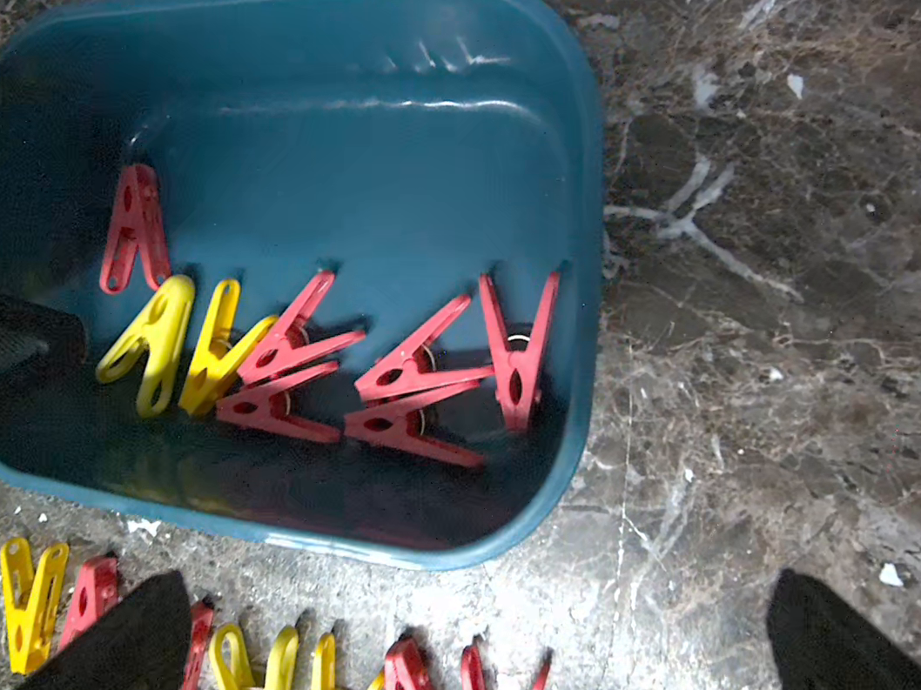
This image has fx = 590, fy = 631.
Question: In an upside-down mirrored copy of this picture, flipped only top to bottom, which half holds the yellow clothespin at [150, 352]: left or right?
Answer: left

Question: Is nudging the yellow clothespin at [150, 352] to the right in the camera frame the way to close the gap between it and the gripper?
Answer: yes

